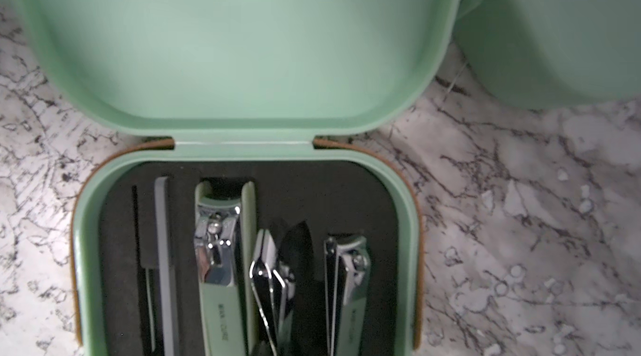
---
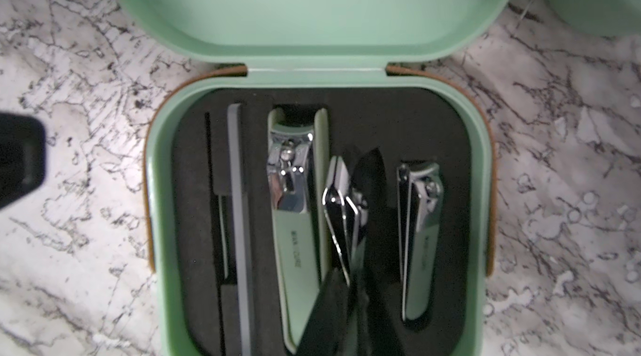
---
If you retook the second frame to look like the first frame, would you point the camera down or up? up
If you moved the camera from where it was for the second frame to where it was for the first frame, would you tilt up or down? up
